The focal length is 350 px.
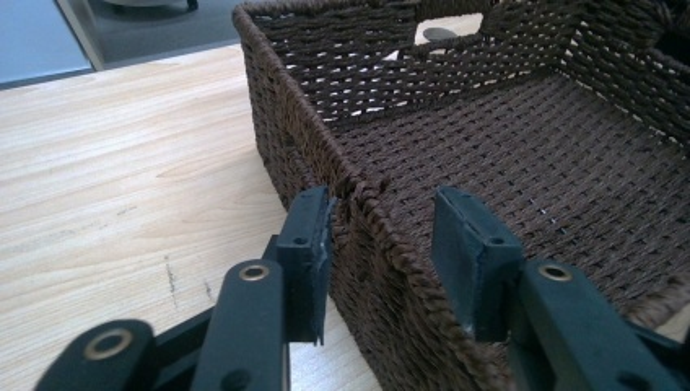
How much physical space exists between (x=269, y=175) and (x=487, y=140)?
0.668 ft

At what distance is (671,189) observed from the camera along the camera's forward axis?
30.8 cm

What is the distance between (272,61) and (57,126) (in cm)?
25.7

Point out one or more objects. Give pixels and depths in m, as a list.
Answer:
- table (122, 163): 0.299 m
- basket (489, 123): 0.348 m

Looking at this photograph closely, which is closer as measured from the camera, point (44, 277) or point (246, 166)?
point (44, 277)

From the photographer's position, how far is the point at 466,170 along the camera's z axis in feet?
1.002

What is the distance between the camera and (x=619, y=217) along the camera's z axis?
11.23 inches

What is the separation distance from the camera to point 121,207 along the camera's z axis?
271 millimetres

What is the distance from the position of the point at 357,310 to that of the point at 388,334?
3.3 cm

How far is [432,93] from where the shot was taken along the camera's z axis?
0.359m

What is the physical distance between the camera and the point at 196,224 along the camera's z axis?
26.7 centimetres

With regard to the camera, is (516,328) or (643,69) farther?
(643,69)

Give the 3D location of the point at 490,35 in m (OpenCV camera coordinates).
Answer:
(0.145, -0.161, 0.351)

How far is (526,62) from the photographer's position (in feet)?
1.302

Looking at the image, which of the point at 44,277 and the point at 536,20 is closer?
the point at 44,277

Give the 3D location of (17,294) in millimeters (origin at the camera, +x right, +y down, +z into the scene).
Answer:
(-210, 63, 224)

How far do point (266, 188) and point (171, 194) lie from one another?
7.4cm

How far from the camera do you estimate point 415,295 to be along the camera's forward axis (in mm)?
117
